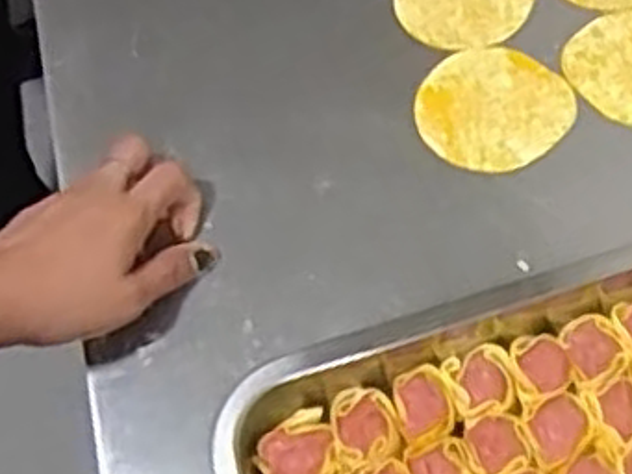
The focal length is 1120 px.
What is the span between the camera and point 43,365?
1326 mm

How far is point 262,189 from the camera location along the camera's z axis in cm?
62.8

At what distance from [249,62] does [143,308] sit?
170 millimetres

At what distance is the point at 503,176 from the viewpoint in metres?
0.617

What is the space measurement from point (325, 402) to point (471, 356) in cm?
7.1

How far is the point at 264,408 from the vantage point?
0.537 metres

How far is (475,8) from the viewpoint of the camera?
26.04 inches

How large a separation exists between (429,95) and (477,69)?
0.107ft

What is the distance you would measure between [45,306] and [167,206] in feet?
0.298

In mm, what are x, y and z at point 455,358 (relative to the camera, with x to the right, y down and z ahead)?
(67, 57, 541)

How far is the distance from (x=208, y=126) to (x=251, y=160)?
0.031 meters

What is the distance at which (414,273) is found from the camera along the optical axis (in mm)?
597

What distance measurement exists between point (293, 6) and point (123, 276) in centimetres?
21.1

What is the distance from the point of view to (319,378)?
21.17 inches

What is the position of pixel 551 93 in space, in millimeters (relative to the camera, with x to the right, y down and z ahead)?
(134, -82, 628)

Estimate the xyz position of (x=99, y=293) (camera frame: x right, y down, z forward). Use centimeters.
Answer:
(-9.9, 2.5, 55.4)

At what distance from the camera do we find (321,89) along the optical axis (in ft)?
2.136

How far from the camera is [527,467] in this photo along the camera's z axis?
51.4cm
